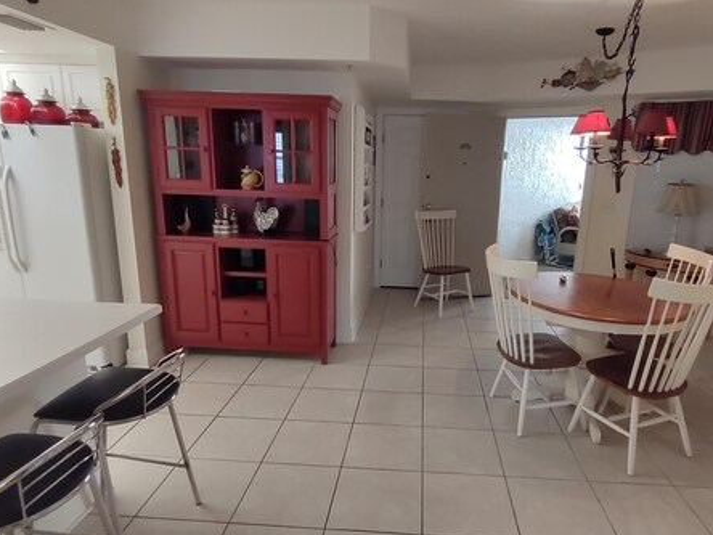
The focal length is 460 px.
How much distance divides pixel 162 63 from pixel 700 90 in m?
3.95

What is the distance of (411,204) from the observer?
5.08 metres

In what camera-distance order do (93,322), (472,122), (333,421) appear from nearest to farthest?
(93,322)
(333,421)
(472,122)

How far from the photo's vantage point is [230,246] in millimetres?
3303

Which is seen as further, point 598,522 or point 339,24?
point 339,24

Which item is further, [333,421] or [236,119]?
[236,119]

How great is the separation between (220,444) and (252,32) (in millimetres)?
2420

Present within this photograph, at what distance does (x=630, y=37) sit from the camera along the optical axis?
121 inches

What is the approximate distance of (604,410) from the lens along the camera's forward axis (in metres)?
2.64

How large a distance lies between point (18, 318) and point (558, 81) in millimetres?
4011

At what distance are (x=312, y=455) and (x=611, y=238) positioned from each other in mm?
3364

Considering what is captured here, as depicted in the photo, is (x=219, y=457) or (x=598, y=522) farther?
(x=219, y=457)

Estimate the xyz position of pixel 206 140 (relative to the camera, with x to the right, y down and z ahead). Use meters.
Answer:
(-0.97, -0.83, 3.16)

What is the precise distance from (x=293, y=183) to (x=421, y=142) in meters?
2.21

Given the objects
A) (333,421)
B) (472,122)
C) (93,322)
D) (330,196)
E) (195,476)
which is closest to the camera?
(93,322)

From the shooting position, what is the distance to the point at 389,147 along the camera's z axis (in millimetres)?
5022

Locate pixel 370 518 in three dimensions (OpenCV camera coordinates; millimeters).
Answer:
(64, 1052, 1910)

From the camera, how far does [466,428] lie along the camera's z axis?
254 cm

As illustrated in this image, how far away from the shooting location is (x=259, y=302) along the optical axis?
335 cm

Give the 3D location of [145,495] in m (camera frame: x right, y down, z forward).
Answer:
(-0.91, 1.00, 2.11)

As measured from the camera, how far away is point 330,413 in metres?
2.73

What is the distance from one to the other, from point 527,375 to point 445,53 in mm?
2774

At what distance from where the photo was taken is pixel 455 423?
2.59 metres
